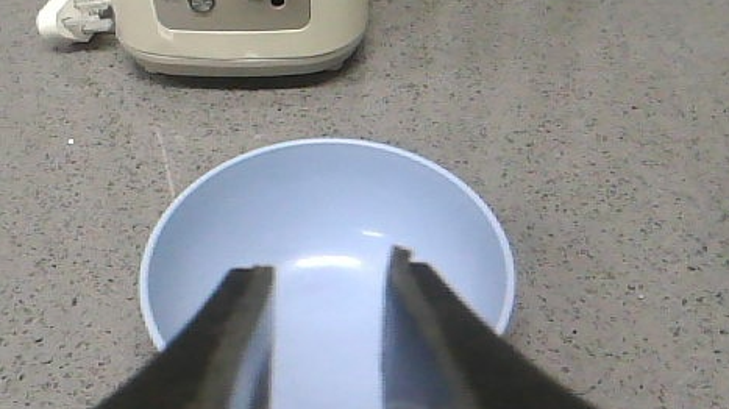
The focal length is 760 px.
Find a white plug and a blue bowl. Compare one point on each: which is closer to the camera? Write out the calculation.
White plug: at (71, 16), depth ~ 47.4 cm
Blue bowl: at (314, 209), depth ~ 33.8 cm
Comparison: 33.8 < 47.4
Answer: blue bowl
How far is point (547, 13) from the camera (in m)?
0.514
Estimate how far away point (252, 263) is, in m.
0.330
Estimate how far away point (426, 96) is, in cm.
44.6
